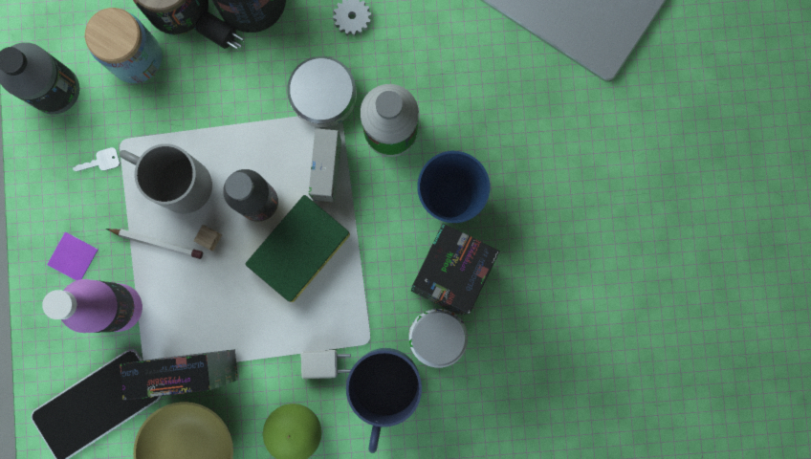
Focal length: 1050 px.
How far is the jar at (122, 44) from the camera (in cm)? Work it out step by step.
True size ≈ 6.7 cm
Edge pixels: (103, 65), (143, 24)
Apparent size = √((143 − 103)² + (65 − 24)²) = 57 px
Distance = focal length × true size ÷ apparent size = 1050 × 6.7 ÷ 57 = 123.4 cm
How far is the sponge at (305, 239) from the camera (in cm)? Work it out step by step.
True size ≈ 11.3 cm
Edge pixels: (267, 284), (327, 213)
Apparent size = √((327 − 267)² + (284 − 213)²) = 93 px
Distance = focal length × true size ÷ apparent size = 1050 × 11.3 ÷ 93 = 127.6 cm
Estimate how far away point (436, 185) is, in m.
1.315
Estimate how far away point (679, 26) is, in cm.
133.8
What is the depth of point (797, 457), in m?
1.291
